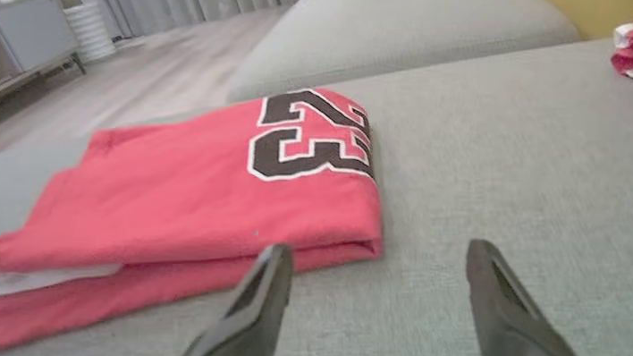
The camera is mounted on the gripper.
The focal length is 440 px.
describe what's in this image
A folded red garment with a black number 23 outlined in white lies on a grey sofa between two dark gripper fingers, with a pale wood-look floor and a curtain in the background.
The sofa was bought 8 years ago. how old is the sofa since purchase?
8 years
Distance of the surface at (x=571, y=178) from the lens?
21.4 cm
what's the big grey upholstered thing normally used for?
sitting or lounging on
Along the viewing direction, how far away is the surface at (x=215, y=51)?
266.5 cm
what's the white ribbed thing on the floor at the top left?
a basket or bin
